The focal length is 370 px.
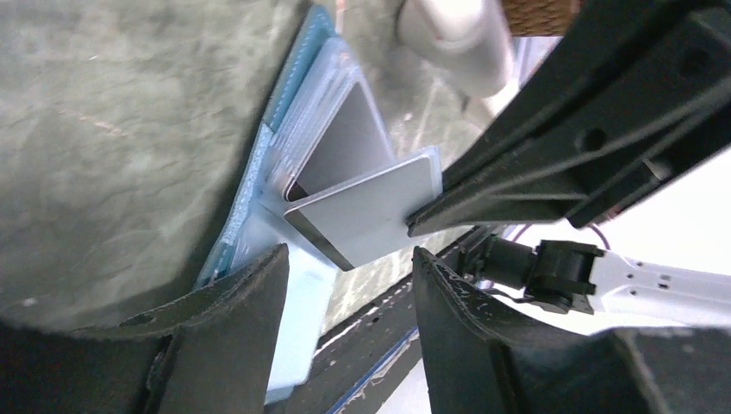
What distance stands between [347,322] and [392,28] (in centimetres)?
18.8

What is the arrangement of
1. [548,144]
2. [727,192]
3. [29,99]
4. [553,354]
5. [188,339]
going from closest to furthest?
[553,354] → [188,339] → [29,99] → [548,144] → [727,192]

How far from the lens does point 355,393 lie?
11.15 inches

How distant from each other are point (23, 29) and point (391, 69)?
172 millimetres

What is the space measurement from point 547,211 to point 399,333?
206 mm

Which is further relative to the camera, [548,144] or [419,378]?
[419,378]

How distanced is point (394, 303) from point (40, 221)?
0.255 m

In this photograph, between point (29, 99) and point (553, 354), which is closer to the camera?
point (553, 354)

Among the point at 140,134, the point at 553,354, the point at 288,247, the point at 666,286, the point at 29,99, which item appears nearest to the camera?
the point at 553,354

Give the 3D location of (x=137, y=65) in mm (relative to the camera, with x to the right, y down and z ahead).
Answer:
(-66, -42, 106)

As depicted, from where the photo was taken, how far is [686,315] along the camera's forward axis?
1.197 feet

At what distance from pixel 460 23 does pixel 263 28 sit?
0.271ft

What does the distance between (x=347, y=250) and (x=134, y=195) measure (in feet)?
0.299

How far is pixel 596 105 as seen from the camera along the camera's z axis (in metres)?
0.125

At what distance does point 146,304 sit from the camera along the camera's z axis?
128 mm

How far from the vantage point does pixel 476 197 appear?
152 millimetres

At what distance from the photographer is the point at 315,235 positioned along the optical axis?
155 mm

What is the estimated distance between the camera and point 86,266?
4.27 inches

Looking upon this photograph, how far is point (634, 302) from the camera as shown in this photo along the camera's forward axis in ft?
1.288

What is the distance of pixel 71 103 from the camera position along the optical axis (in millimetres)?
96

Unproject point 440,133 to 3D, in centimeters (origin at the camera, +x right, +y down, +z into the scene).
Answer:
(6.3, -6.3, 31.0)

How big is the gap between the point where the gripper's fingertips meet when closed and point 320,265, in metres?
0.037

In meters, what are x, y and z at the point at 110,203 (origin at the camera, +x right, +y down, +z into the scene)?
(-0.075, -0.002, 0.110)

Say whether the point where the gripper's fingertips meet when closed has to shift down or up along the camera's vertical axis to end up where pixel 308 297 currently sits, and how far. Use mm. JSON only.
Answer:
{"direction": "down", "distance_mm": 25}

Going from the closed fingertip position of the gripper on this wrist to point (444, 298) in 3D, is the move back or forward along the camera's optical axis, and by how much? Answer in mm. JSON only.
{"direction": "back", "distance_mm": 58}

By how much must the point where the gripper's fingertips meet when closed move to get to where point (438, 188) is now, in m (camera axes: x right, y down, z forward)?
(0.036, -0.026, 0.004)

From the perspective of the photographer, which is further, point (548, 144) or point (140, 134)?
point (548, 144)
